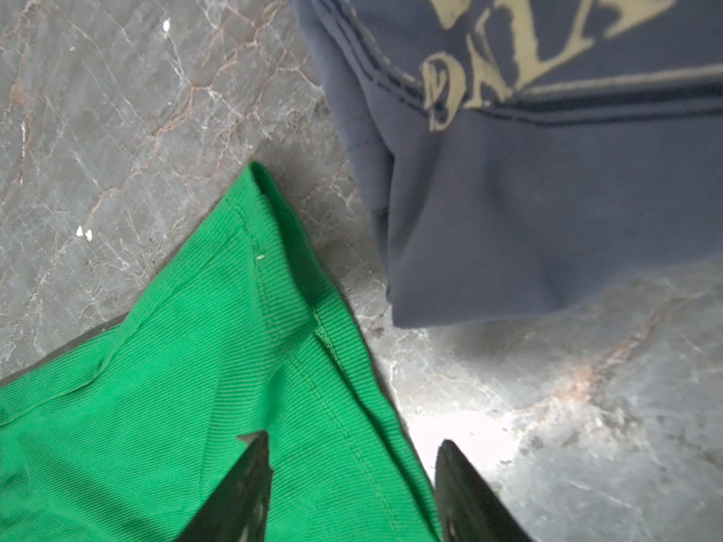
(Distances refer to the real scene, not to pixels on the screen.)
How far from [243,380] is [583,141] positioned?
0.466 feet

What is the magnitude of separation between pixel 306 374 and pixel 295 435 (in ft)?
0.10

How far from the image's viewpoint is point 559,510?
0.12 metres

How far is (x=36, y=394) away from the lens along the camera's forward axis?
202mm

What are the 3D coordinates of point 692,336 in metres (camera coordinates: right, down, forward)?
(0.096, 0.018, 0.095)

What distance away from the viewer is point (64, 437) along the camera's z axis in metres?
0.21

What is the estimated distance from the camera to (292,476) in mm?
148

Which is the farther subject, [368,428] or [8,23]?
[8,23]

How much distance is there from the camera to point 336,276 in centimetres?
12.7

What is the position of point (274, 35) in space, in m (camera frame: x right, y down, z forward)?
(-0.032, -0.080, 0.116)

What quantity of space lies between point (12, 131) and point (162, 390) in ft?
0.51

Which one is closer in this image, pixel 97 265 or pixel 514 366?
pixel 514 366

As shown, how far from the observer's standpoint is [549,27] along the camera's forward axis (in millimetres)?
61

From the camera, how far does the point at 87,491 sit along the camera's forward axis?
0.20 meters

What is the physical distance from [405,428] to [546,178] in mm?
102

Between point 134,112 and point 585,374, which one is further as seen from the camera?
point 134,112

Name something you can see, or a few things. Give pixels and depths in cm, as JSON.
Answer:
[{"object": "cloth", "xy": [213, 380], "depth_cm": 15.3}]

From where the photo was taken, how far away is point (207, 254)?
0.13 meters
